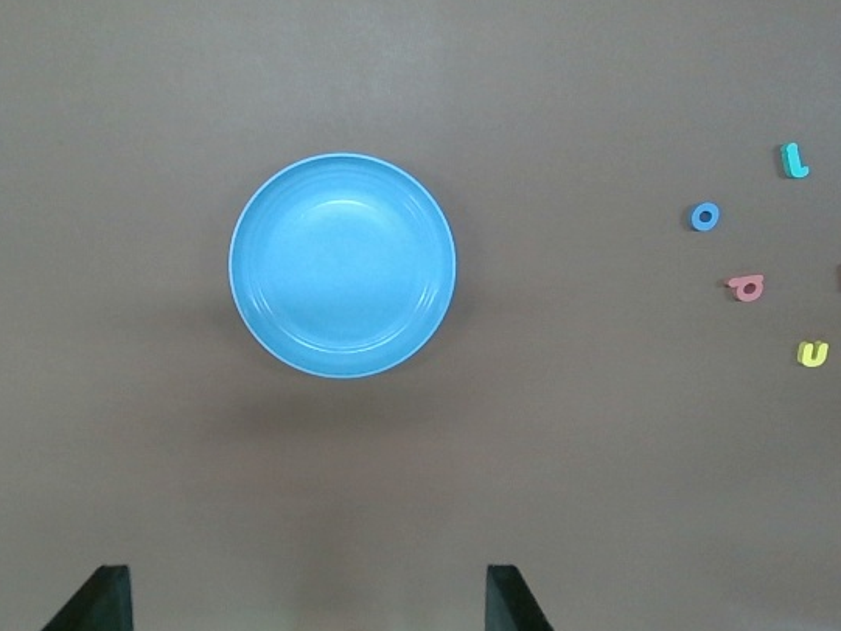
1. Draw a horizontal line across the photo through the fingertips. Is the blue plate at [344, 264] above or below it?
above
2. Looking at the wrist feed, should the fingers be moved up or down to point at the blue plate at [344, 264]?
up
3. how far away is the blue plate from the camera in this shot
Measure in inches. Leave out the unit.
21.2
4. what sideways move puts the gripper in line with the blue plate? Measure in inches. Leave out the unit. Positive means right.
0.2
